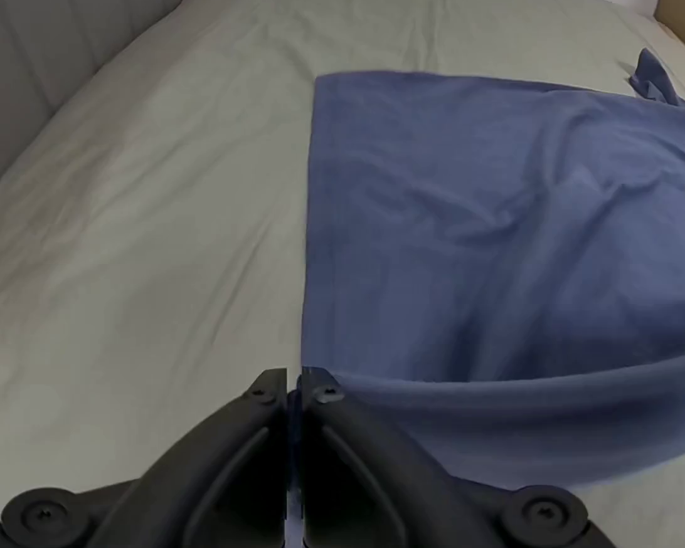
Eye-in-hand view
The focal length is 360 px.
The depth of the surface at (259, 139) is 323 mm.
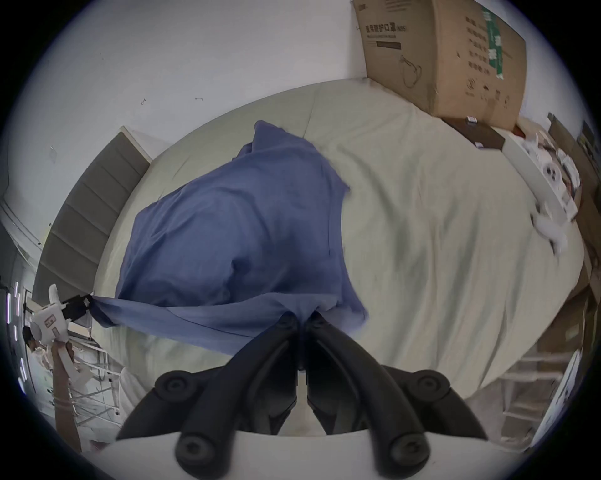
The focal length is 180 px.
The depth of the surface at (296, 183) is 307 mm.
